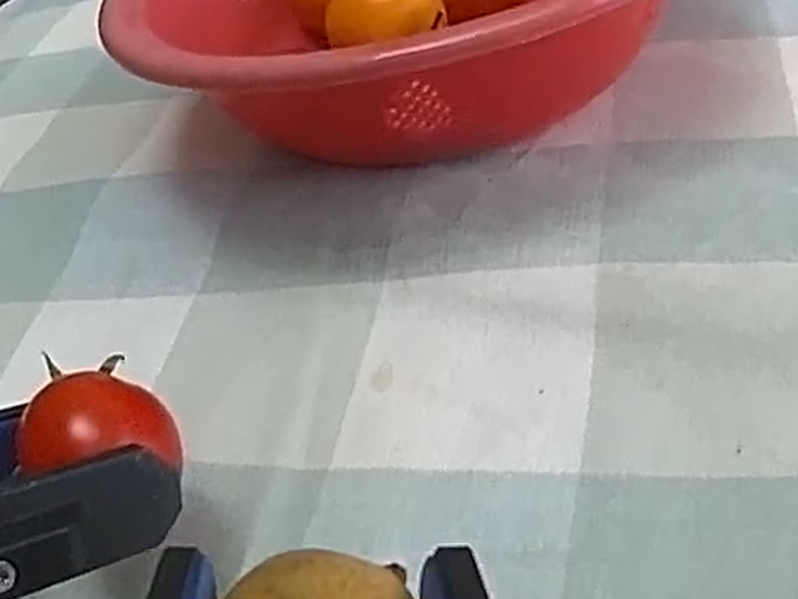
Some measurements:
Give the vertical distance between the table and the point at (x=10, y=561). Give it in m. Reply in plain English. Relative to the table, the height of the point at (x=10, y=561) is 0.052 m.
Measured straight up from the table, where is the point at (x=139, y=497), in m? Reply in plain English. Measured up from the table, the point at (x=139, y=497) is at 0.038 m.
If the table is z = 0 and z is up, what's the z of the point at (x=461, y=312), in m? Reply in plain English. The point at (x=461, y=312) is 0.000 m above the table.
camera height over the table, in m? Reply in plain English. The lens's height over the table is 0.148 m.
